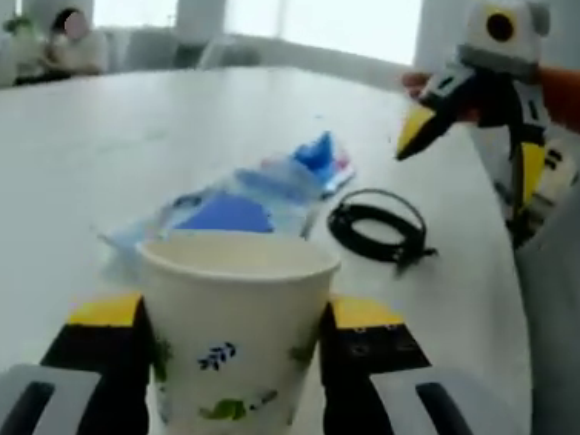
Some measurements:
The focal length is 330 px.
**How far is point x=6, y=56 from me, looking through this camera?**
It's roughly 1742 millimeters from the lens.

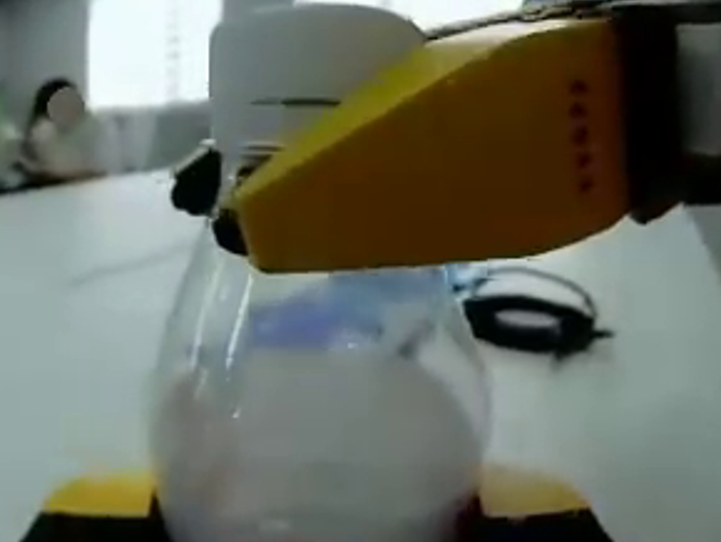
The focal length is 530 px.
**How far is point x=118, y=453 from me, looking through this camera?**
It's roughly 228 millimeters from the lens.

